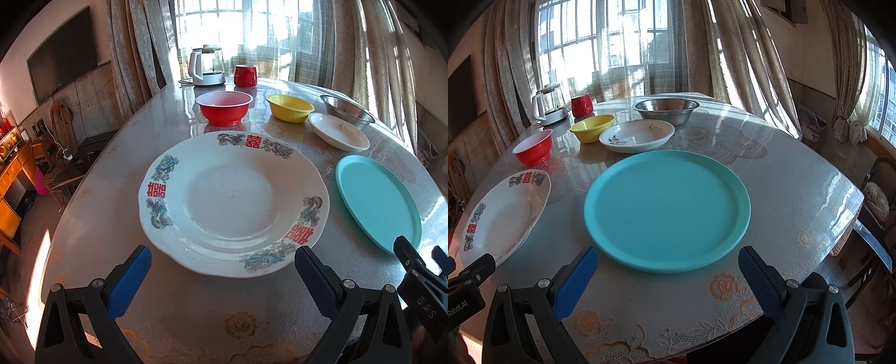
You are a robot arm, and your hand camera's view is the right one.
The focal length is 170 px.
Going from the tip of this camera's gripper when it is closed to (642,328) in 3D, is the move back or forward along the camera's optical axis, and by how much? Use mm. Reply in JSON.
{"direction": "back", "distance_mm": 22}

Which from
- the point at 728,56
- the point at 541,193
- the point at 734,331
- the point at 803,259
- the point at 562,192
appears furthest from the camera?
the point at 728,56

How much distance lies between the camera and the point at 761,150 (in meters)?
0.32

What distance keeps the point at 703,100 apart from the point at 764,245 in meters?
0.70

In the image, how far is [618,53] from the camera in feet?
2.61

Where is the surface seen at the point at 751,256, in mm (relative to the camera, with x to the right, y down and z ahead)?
(48, 36, 87)

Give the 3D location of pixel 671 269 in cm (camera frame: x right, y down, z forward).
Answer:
(0.2, 6.4, 13.8)

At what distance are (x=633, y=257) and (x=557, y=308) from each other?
0.10 meters

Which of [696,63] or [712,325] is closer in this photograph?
[712,325]

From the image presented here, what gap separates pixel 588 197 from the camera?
203mm

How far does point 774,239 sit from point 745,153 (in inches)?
7.69

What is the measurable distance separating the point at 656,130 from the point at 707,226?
0.892 feet

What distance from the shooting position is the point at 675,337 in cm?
10.2

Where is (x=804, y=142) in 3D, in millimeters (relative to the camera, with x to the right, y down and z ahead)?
(1599, -622, 1484)

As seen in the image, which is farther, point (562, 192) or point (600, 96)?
point (600, 96)

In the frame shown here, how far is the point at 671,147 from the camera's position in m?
0.32

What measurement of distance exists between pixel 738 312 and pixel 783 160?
0.31 metres

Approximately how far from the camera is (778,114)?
1.04 m

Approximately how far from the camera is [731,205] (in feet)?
0.66

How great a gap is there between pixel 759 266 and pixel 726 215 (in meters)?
0.12

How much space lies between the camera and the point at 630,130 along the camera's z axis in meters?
0.37

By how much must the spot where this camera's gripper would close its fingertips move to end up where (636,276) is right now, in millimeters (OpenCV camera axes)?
(-30, 38, 14)

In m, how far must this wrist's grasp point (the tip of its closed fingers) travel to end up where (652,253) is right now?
0.04

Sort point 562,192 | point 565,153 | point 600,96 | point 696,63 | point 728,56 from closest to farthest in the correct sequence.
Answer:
1. point 562,192
2. point 565,153
3. point 728,56
4. point 696,63
5. point 600,96

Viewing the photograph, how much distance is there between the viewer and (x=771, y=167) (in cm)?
27.6

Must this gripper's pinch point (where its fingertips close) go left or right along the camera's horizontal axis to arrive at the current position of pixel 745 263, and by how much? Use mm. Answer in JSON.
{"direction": "right", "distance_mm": 47}
